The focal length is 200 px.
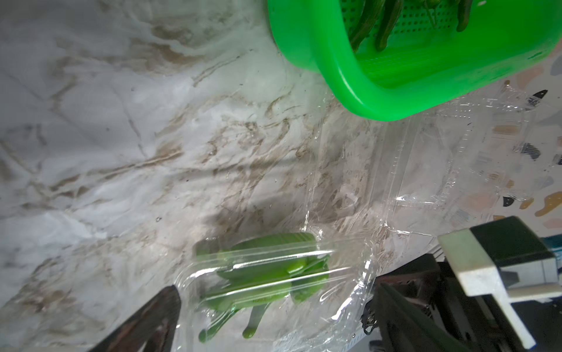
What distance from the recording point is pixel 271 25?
5.86 inches

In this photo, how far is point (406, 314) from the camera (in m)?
0.073

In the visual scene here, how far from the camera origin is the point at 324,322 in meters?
0.349

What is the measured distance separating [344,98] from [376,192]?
0.250 metres

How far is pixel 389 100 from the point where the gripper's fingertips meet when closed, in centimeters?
10.9

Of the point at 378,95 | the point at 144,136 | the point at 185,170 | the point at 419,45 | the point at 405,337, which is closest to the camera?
the point at 405,337

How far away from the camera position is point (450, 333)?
18.3 cm

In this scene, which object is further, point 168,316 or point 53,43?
point 53,43

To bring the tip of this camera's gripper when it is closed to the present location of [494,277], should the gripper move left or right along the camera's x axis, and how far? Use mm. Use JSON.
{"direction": "right", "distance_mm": 130}

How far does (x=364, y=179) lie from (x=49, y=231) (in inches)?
12.26

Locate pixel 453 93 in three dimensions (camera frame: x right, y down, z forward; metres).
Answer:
(0.122, -0.058, 0.136)

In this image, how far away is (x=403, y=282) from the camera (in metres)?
0.207

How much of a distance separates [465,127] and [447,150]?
0.061 meters

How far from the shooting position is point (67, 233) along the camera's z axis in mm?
131

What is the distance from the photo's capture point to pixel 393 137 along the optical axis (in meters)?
0.284

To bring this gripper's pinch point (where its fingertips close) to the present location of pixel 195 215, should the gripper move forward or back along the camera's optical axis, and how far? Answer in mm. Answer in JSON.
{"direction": "forward", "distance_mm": 77}

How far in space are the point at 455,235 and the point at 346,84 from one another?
5.27 inches

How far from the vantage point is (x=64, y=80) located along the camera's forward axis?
11.0 cm

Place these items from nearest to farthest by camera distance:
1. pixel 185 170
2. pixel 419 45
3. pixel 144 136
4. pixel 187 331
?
pixel 144 136
pixel 185 170
pixel 187 331
pixel 419 45

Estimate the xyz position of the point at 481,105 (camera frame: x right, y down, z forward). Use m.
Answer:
(0.408, -0.144, 0.395)

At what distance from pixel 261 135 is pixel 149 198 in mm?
102

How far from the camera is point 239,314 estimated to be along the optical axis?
0.762 ft

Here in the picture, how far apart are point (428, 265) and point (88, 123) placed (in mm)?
301

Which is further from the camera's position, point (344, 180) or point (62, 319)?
point (344, 180)

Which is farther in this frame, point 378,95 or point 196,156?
point 196,156

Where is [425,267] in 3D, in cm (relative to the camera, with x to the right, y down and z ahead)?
(15.0, 8.1, 20.0)

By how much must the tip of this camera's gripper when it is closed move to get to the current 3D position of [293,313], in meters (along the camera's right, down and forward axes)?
(0.023, 0.130, 0.196)
